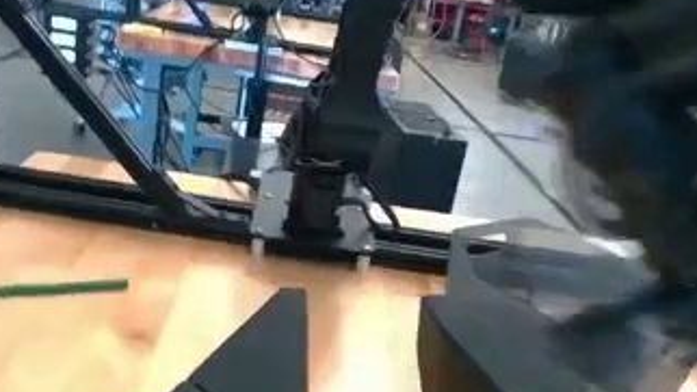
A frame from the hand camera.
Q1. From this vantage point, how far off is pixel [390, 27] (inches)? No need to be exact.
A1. 25

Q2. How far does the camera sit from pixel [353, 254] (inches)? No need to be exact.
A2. 28

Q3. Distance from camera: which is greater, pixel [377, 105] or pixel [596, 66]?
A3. pixel [377, 105]

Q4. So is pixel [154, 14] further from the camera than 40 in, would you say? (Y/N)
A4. Y

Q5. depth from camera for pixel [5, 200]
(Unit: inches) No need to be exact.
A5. 27

